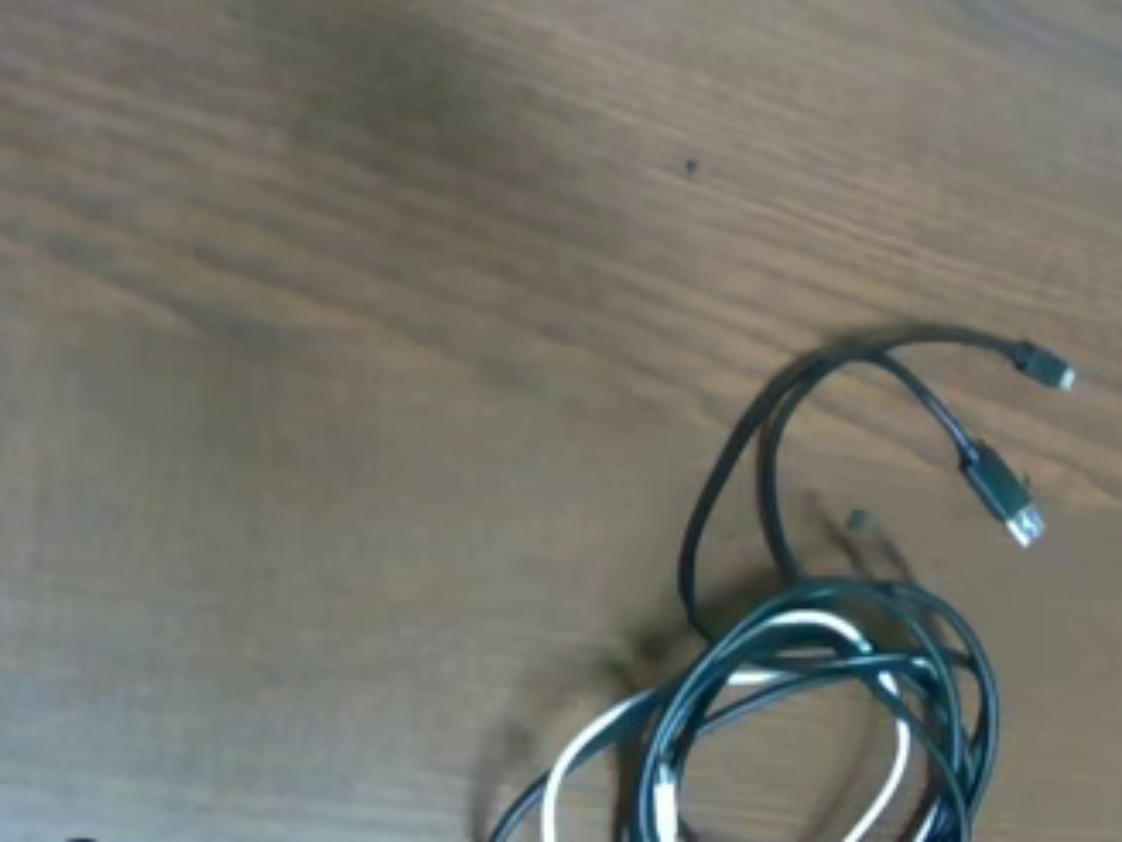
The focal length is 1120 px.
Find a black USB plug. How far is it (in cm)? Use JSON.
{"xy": [993, 484], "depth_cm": 43.0}
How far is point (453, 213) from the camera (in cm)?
36.7
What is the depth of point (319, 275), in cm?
34.7
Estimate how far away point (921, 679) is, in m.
0.374
